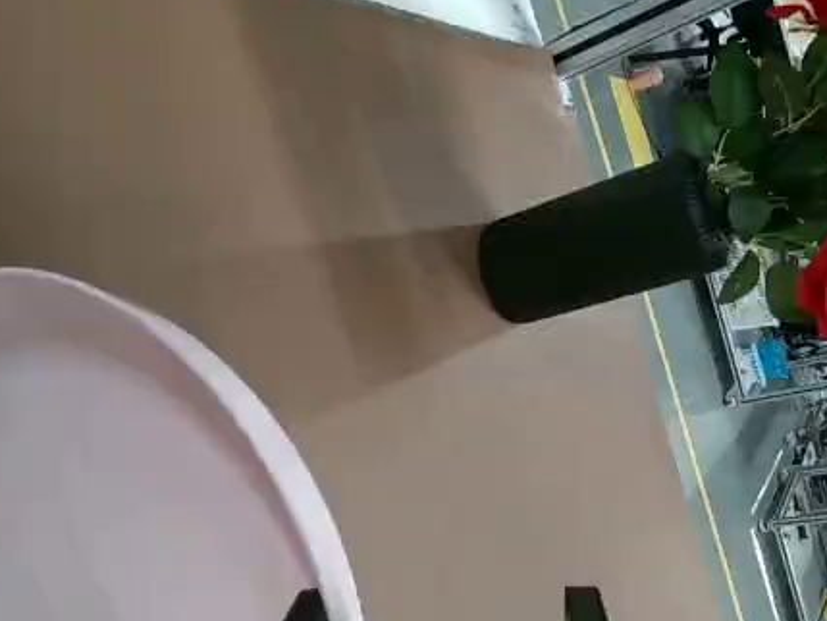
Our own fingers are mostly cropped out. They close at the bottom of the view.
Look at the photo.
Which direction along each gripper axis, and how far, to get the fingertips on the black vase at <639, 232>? 11.2 cm right; 9.7 cm up; 41.7 cm forward
